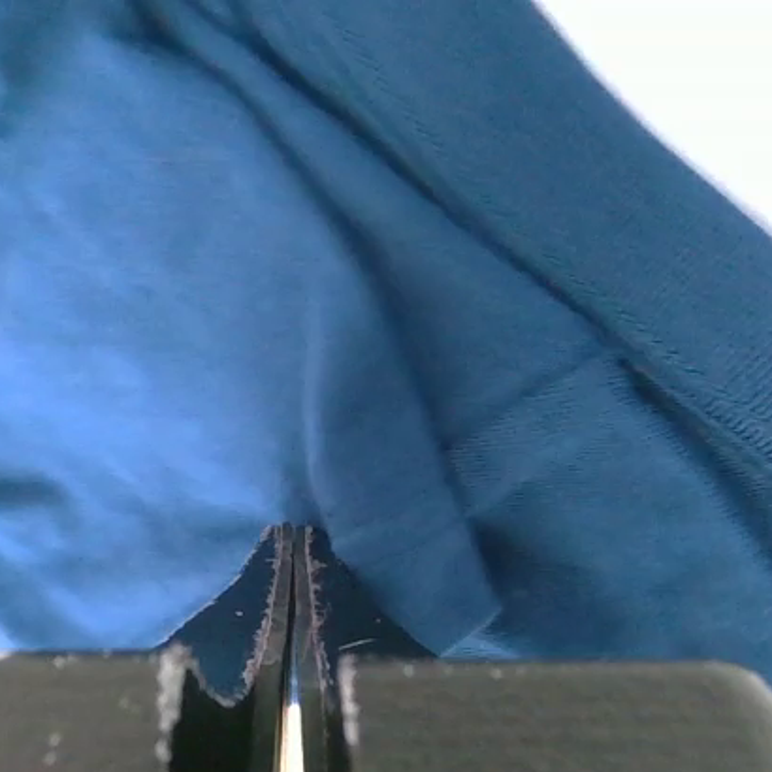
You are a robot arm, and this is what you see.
Question: find the forward offset of the bunched navy cloth near column 159, row 285 from the fingertips along the tool axis
Answer: 2.8 cm

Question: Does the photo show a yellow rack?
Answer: no

